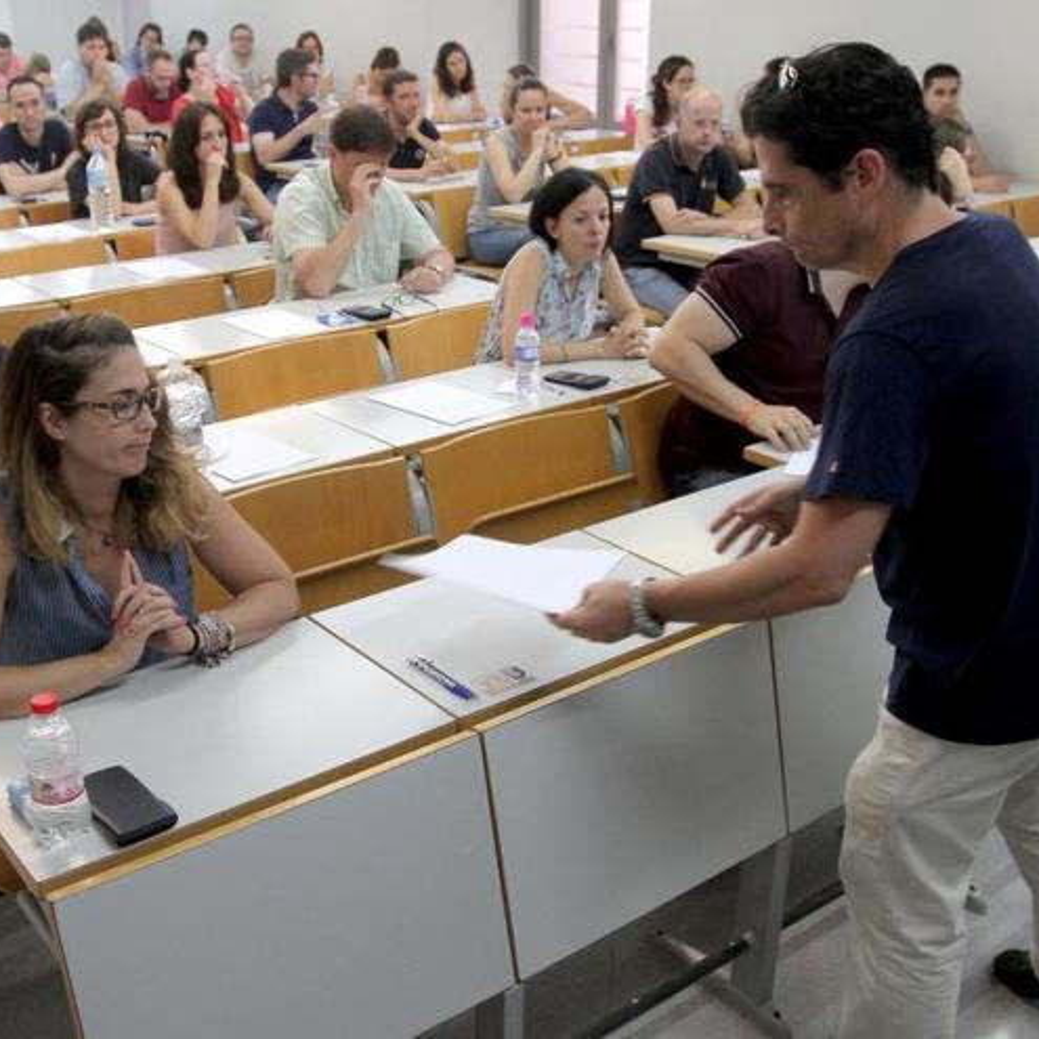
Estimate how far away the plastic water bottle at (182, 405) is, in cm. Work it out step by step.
Endpoints: (177, 361), (204, 461)
Physical size ~ 23.5 cm
Size in the image = sqrt((204 - 177)**2 + (461 - 361)**2) = 104 px
Focal length ~ 1280 px
Depth = focal length * physical size / size in the image = 1280 * 23.5 / 104 = 289.2 cm
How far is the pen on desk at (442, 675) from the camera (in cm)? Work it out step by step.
Endpoints: (410, 657), (474, 698)
Physical size ~ 10.7 cm
Size in the image = sqrt((474 - 410)**2 + (698 - 657)**2) = 76 px
Depth = focal length * physical size / size in the image = 1280 * 10.7 / 76 = 180.2 cm
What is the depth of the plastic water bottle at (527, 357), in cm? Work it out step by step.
Endpoints: (525, 311), (528, 402)
Physical size ~ 23.1 cm
Size in the image = sqrt((528 - 525)**2 + (402 - 311)**2) = 91 px
Depth = focal length * physical size / size in the image = 1280 * 23.1 / 91 = 324.9 cm
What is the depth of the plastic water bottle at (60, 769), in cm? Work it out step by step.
Endpoints: (34, 696), (64, 842)
Physical size ~ 17.5 cm
Size in the image = sqrt((64 - 34)**2 + (842 - 696)**2) = 149 px
Depth = focal length * physical size / size in the image = 1280 * 17.5 / 149 = 150.3 cm
